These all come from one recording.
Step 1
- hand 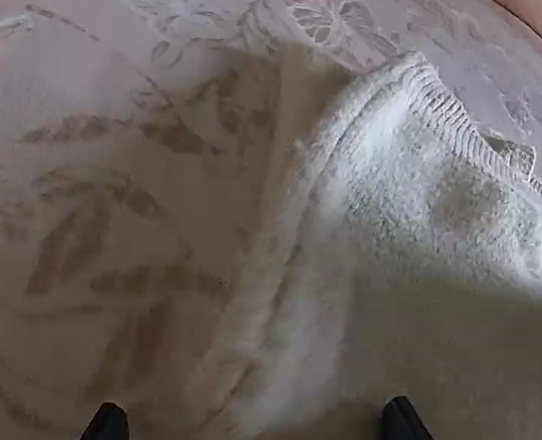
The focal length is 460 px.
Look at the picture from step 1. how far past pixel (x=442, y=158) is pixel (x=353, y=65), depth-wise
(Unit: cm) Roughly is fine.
Approximately 8 centimeters.
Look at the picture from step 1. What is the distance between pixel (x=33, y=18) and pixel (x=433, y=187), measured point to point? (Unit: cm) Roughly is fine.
Approximately 20 centimeters.
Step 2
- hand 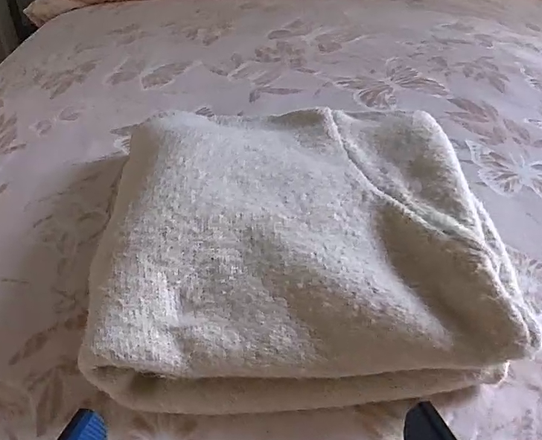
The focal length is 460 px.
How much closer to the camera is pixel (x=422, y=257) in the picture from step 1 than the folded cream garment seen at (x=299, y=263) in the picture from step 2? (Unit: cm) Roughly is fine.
6 centimeters.
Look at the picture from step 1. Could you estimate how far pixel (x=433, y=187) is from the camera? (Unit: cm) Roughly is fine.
Approximately 20 centimeters.
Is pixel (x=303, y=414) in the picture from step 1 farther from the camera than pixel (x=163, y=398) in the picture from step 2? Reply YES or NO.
NO.
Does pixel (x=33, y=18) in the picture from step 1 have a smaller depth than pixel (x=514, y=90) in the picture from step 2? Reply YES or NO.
YES.
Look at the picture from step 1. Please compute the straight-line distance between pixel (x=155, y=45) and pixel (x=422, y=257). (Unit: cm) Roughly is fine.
Approximately 16 centimeters.
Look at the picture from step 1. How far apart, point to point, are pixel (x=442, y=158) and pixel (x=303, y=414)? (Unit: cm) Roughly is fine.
Approximately 15 centimeters.
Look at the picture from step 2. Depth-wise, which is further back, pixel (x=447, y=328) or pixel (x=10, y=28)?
Pixel (x=10, y=28).
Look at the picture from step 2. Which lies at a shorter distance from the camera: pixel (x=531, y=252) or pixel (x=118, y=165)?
Pixel (x=531, y=252).
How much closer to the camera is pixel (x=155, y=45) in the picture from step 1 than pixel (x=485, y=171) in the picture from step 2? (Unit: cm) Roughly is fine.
19 centimeters.
